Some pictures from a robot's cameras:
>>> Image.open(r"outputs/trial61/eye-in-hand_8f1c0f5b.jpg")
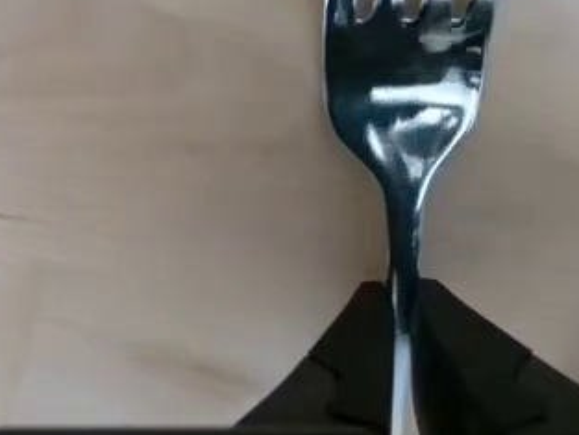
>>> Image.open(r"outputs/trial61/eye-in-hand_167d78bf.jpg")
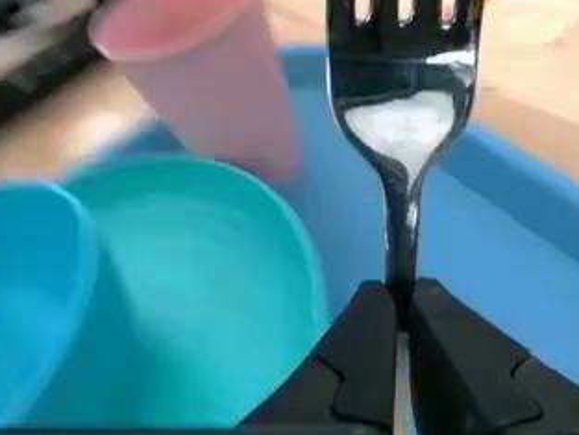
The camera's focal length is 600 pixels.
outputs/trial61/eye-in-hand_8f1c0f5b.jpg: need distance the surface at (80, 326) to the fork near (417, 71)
2.9 inches
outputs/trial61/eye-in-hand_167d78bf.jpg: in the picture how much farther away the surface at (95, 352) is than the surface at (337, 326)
5.1 inches
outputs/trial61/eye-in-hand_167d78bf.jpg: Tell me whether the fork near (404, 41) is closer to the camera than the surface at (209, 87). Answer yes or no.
yes
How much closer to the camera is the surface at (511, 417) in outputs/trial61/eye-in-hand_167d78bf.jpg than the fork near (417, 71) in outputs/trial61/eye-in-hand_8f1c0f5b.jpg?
1.2 inches
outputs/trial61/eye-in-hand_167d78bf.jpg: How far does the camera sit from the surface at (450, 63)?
3.9 inches
